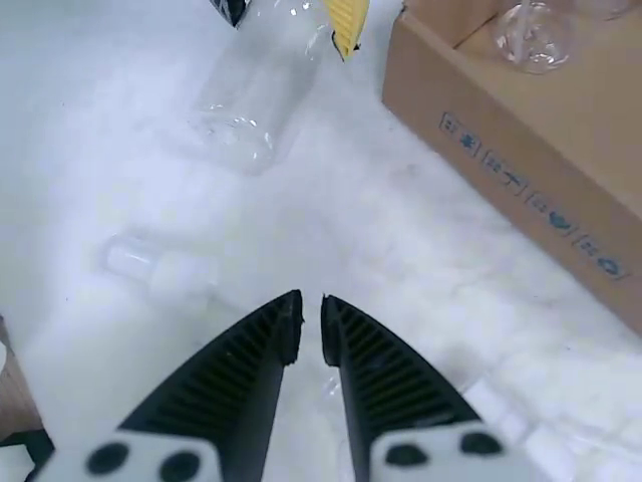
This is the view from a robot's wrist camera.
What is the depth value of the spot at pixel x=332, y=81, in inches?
Roughly 8in.
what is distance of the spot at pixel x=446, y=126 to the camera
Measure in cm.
Roughly 17cm.
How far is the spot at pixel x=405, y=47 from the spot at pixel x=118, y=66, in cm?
Roughly 14cm.
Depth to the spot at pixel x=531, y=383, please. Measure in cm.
Roughly 17cm.
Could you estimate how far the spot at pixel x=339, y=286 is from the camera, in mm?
Roughly 180mm.
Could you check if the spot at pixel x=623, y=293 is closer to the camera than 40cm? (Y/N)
Y.
